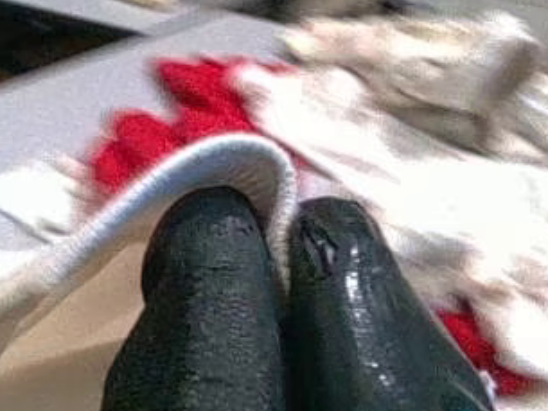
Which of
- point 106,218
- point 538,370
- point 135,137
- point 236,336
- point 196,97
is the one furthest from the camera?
point 196,97

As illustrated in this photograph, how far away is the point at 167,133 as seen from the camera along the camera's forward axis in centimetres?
61.7

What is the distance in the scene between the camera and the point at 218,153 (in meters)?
0.088

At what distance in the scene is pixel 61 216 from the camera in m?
0.548

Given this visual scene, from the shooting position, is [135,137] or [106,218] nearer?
[106,218]

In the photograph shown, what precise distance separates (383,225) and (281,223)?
0.378 metres

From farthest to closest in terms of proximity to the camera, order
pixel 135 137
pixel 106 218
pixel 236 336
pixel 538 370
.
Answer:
pixel 135 137
pixel 538 370
pixel 106 218
pixel 236 336

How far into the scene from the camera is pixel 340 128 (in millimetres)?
775

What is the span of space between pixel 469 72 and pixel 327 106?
0.151m

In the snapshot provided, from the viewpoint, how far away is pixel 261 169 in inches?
3.52

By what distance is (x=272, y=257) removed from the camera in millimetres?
82

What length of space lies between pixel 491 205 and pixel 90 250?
1.842ft

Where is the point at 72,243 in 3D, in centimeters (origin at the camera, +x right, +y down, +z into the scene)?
(-2.5, 0.5, 8.9)

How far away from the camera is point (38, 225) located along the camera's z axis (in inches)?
21.46

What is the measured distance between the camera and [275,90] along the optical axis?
30.96 inches

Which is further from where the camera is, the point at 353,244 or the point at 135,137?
the point at 135,137

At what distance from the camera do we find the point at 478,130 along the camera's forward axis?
77.5cm

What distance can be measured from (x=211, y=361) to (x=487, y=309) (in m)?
0.435

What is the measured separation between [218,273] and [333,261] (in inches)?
0.48

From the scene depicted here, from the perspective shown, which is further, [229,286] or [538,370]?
[538,370]

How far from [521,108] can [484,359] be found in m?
0.461

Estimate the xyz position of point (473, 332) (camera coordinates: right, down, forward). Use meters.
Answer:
(0.121, 0.078, 0.466)

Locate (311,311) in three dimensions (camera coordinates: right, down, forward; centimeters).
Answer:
(0.3, 1.0, 7.2)
